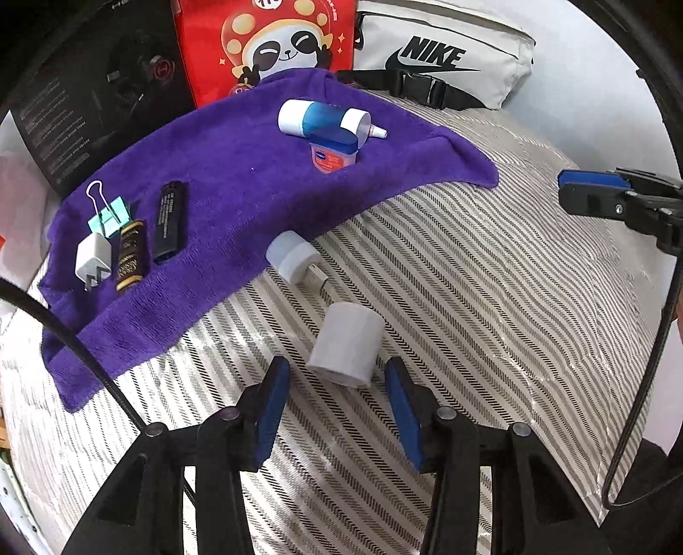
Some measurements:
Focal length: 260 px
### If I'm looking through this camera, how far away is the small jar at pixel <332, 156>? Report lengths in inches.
Maybe 6.4 inches.

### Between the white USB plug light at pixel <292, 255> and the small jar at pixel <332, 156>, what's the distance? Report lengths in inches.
They're about 3.4 inches apart.

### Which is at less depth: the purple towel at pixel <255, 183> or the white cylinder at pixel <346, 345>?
Closer: the white cylinder

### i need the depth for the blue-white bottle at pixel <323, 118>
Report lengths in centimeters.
Depth: 17.6 centimeters.

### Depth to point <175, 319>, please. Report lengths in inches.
I'd estimate 4.8 inches.

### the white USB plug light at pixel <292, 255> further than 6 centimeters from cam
Yep

